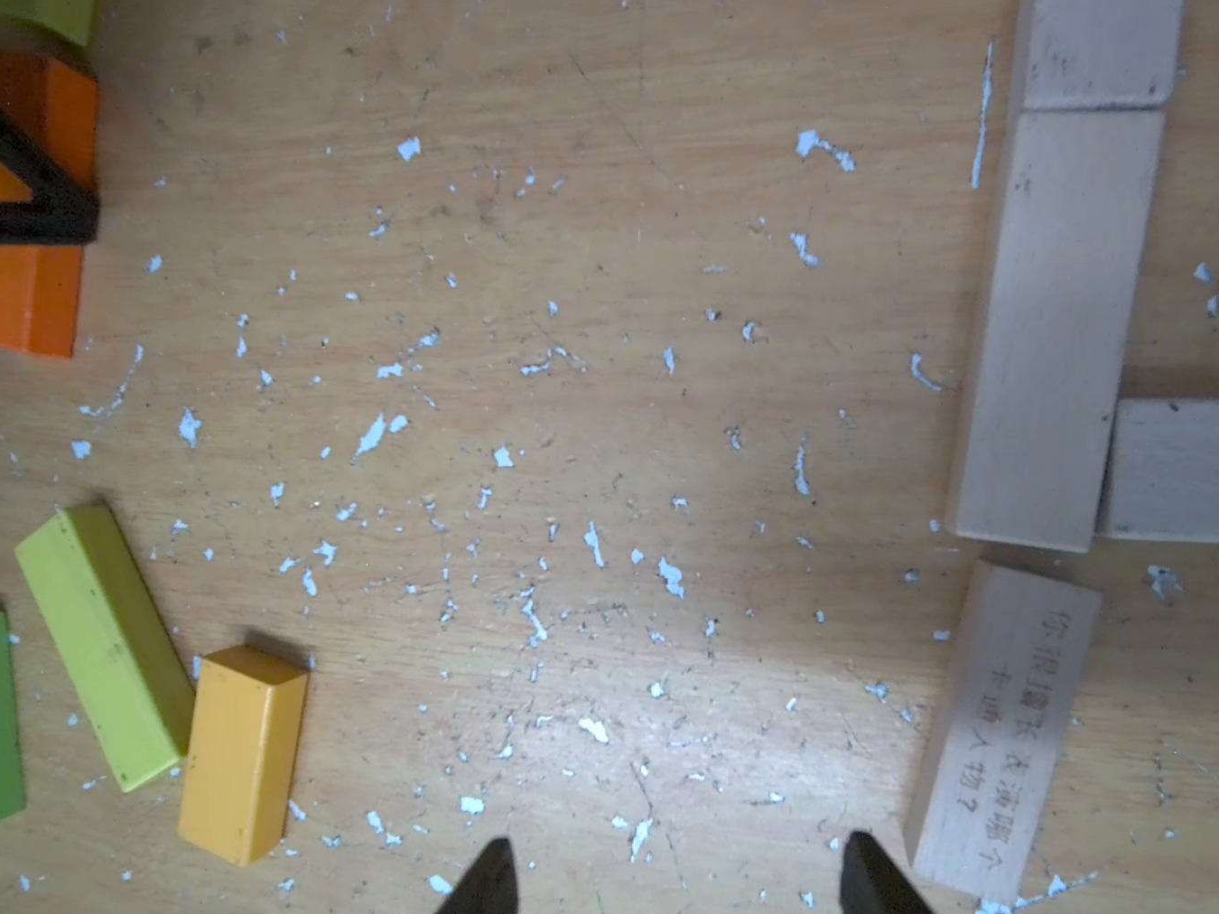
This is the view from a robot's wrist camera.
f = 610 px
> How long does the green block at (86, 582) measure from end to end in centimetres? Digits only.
8.9
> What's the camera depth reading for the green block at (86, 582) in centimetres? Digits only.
20.4
